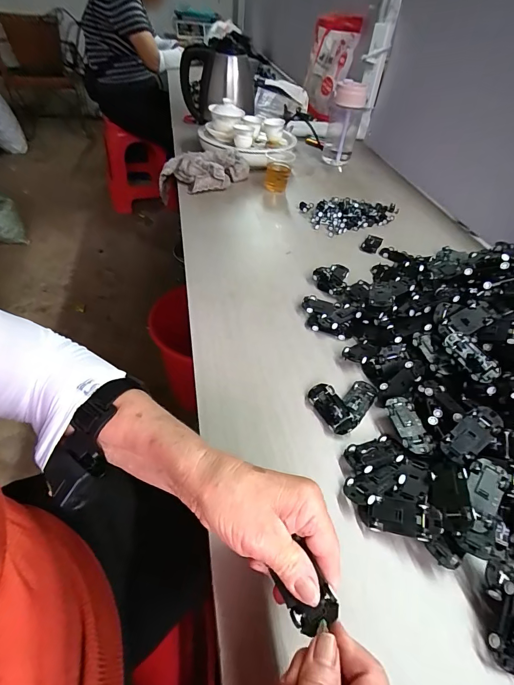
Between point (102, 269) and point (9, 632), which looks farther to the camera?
point (102, 269)

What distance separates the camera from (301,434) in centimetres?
38.8

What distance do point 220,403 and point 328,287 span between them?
0.268 m

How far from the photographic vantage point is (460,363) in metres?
0.411

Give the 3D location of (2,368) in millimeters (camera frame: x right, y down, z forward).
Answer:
(-198, 20, 275)

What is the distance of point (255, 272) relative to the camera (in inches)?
23.20

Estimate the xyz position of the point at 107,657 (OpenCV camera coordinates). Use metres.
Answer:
(-0.121, 0.254, 0.285)

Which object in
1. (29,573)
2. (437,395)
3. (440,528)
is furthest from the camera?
(437,395)

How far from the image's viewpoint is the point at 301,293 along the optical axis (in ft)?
1.809

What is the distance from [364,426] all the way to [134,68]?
5.905ft

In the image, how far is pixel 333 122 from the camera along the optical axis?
1080 mm

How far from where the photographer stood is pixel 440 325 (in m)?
0.439

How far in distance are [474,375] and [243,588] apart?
32.4 cm

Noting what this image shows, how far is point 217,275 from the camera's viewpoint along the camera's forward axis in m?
0.568

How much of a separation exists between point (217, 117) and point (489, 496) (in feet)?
2.878

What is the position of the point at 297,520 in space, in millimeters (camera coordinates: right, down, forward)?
(26, 116, 231)

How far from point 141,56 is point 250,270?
144.7cm

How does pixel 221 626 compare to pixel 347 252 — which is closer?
pixel 221 626

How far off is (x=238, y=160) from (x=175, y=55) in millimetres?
1061

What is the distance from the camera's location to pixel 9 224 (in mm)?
1618

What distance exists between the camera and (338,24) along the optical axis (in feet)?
3.427

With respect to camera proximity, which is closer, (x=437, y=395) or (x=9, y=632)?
(x=9, y=632)

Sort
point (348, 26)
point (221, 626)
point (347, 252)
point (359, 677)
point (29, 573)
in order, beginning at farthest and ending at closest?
1. point (348, 26)
2. point (347, 252)
3. point (221, 626)
4. point (29, 573)
5. point (359, 677)
